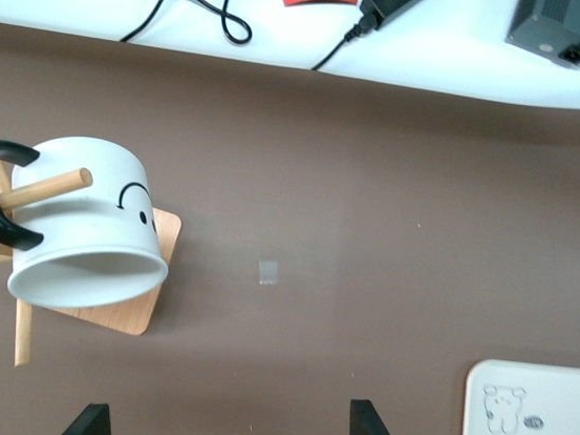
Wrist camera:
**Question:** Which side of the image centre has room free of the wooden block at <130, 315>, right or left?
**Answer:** right

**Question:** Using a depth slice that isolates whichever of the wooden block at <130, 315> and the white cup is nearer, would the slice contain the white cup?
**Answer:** yes

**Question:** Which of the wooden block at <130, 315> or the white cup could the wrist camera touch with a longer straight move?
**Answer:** the wooden block

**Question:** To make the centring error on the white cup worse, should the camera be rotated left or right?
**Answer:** right

